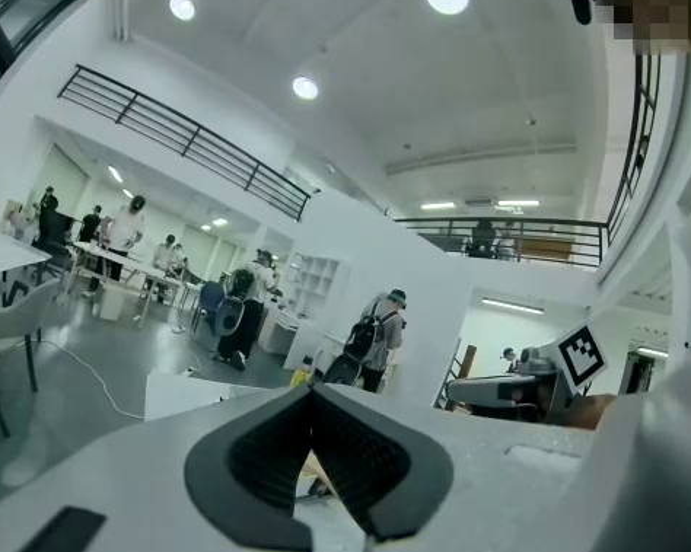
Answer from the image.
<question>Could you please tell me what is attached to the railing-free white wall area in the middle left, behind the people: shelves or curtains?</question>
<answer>White shelves</answer>
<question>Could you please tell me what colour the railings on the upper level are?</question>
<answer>Black</answer>
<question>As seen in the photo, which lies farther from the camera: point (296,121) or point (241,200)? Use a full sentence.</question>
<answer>Between point (296,121) and point (241,200), the one lying at greater depth is point (296,121).</answer>
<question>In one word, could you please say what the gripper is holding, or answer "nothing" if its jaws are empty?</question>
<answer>Nothing</answer>
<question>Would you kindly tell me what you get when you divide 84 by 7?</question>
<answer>12</answer>
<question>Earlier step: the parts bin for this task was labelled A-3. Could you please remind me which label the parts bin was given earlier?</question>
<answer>The parts bin was labelled A-3.</answer>
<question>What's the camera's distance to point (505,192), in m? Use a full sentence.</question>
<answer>By my estimate, point (505,192) is 5.87 meters from the camera.</answer>
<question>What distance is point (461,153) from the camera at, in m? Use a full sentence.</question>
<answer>The image puts point (461,153) at a depth of 5.49 meters.</answer>
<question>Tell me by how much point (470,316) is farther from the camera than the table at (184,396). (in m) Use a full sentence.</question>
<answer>In this image, point (470,316) is behind the table at (184,396) by roughly 3.92 meters.</answer>
